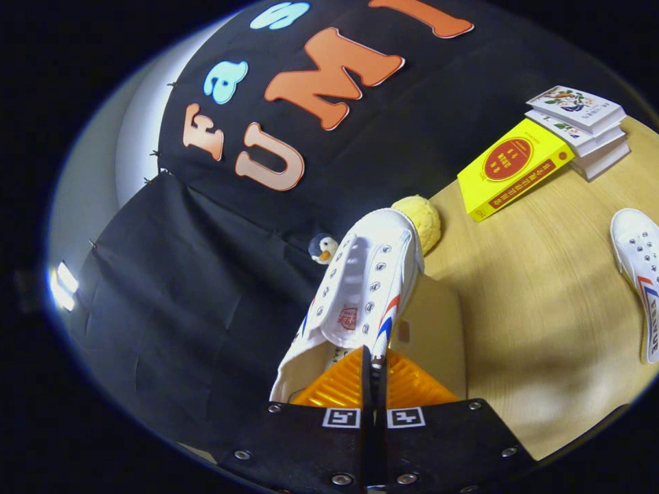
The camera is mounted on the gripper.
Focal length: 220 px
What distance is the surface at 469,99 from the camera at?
It's about 376 millimetres away.
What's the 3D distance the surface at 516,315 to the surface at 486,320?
They're about 52 millimetres apart.
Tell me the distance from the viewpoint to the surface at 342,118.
About 568 millimetres from the camera.
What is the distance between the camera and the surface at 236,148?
Roughly 777 millimetres from the viewpoint.
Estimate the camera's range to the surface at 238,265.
Approximately 1015 millimetres.
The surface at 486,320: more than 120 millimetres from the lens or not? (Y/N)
Y
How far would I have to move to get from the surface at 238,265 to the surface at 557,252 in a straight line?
Straight line: 1118 millimetres.
